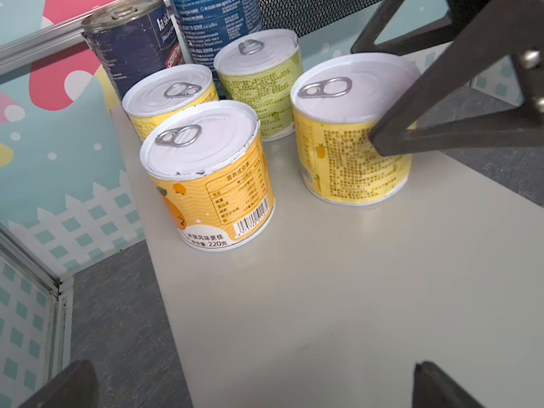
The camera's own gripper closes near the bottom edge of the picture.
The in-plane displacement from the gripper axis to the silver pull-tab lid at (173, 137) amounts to 1.8 in to the left and 1.2 in up.
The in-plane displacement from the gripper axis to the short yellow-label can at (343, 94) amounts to 2.3 in to the right and 2.2 in up.
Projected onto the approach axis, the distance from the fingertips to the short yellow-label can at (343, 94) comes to 5.3 in.
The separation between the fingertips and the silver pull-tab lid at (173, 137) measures 5.8 in.
